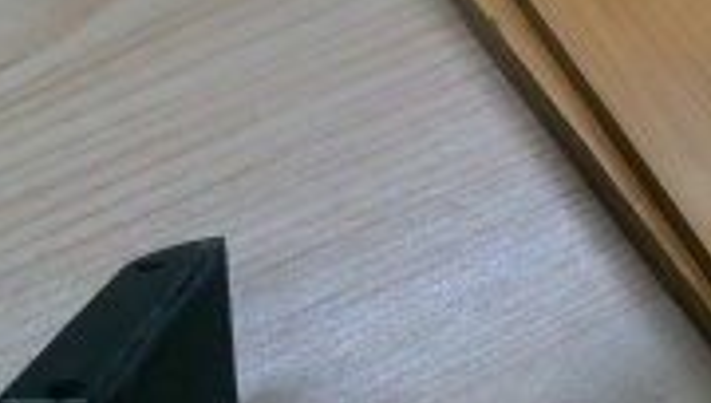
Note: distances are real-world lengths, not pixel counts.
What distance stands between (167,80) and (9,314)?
44 mm

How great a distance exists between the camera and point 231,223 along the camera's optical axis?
0.416 ft

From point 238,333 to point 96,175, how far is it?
3.4 centimetres

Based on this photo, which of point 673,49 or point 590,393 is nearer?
point 590,393

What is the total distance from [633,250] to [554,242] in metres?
0.012

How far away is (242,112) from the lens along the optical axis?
137 mm

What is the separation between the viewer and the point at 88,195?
0.130 meters

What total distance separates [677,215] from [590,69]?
28 mm

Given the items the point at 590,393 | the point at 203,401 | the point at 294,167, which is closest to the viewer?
the point at 203,401

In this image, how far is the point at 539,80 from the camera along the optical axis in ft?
0.444

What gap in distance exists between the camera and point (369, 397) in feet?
0.370

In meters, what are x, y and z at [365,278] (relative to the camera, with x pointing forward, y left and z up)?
(0.122, -0.002, -0.011)

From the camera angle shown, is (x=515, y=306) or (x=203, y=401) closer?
(x=203, y=401)

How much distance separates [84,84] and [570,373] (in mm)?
87

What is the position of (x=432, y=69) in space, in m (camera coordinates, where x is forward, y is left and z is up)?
(0.141, -0.013, 0.021)

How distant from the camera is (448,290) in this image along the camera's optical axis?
120 millimetres

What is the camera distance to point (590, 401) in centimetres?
11.1

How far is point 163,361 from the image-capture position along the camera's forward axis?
0.077 metres

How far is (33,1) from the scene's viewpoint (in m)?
0.150

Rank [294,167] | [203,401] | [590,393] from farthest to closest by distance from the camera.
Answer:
[294,167] → [590,393] → [203,401]

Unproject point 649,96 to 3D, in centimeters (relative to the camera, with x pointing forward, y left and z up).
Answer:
(13.0, -4.5, 1.6)

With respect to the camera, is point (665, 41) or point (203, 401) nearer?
point (203, 401)
